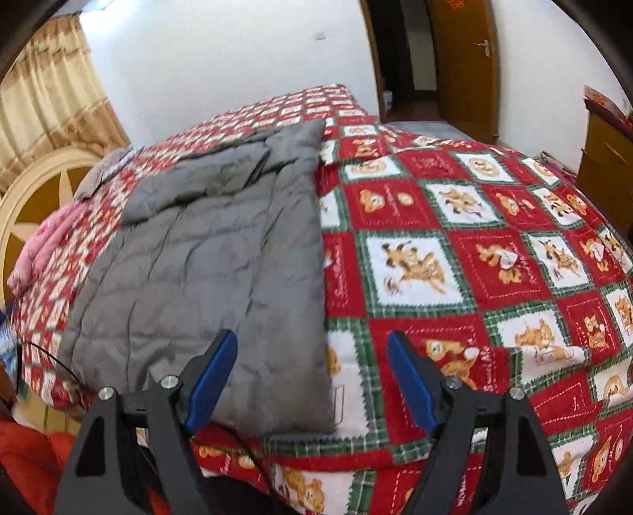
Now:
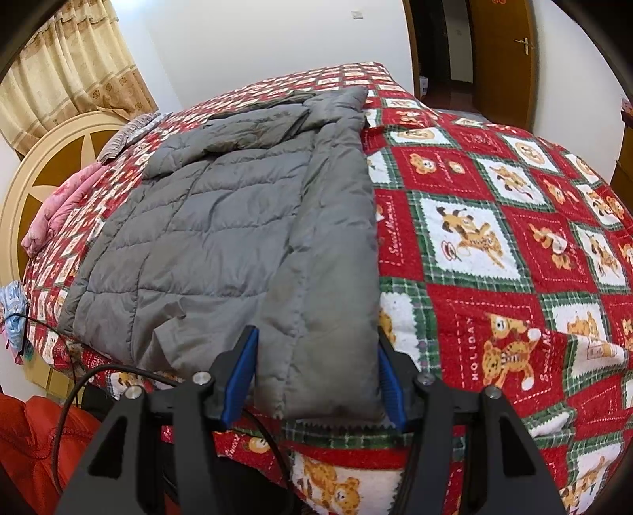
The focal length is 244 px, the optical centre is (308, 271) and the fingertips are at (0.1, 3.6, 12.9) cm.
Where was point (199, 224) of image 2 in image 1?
[177, 274]
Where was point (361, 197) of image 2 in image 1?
[309, 248]
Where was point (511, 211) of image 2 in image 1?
[458, 235]
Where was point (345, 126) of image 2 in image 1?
[299, 171]
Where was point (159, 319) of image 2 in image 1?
[151, 361]
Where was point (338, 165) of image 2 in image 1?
[291, 215]
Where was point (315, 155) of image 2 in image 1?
[273, 203]
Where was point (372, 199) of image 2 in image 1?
[319, 249]
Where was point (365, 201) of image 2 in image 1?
[313, 252]
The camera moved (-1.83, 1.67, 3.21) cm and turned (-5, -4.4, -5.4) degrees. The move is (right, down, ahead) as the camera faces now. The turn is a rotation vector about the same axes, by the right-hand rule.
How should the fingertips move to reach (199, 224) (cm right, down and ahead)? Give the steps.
In image 1: (177, 274)
Lens distortion: too large to triangulate
Estimated depth ≈ 23.0 cm
Right of the camera ≈ -11.3 cm
Down from the camera ≈ -4.8 cm
From the fingertips = (right, down, depth) − fingertips = (-11.3, -4.8, 23.0) − (0.1, 3.6, 12.9) = (-11.4, -8.4, 10.1) cm
If I closed now, would that point be between the fingertips? no
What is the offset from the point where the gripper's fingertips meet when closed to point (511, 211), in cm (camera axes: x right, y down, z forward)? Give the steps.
In image 1: (458, 235)
Lens distortion: too large to triangulate
Estimated depth ≈ 15.7 cm
Right of the camera ≈ 18.3 cm
Down from the camera ≈ -5.4 cm
From the fingertips = (right, down, depth) − fingertips = (18.3, -5.4, 15.7) − (0.1, 3.6, 12.9) = (18.2, -9.0, 2.8) cm
If I closed now, would that point be between the fingertips? no
